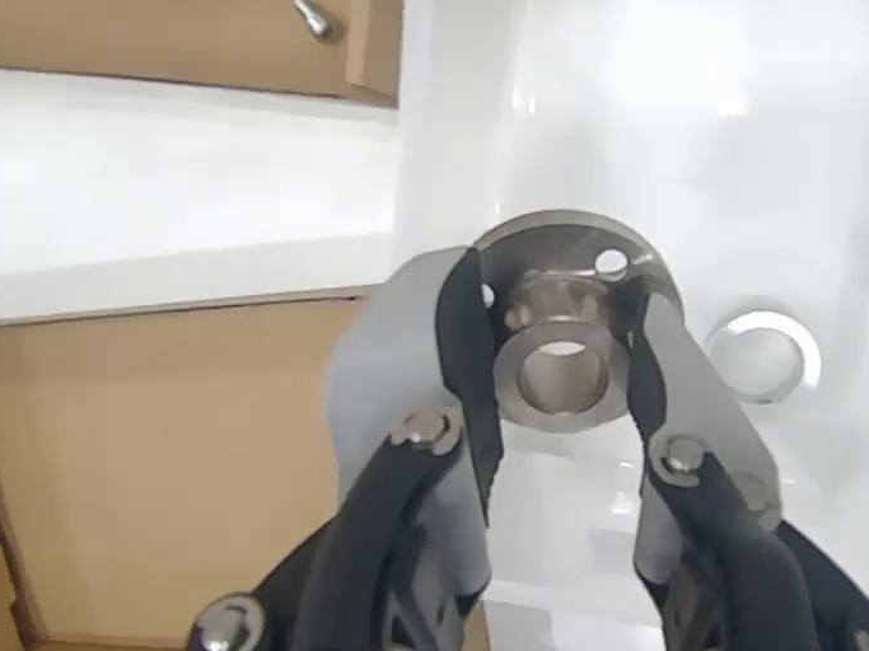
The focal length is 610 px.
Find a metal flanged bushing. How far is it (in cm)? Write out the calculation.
Pixel: (554, 270)
Edge pixels: (569, 211), (598, 424)
Size in the image = √((598 − 569)² + (424 − 211)²) = 215 px
Physical size ≈ 4.8 cm
Distance = focal length × physical size ÷ size in the image = 610 × 4.8 ÷ 215 = 13.6 cm
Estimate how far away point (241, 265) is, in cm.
30.3
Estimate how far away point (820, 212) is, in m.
0.26
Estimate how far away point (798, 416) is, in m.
0.28
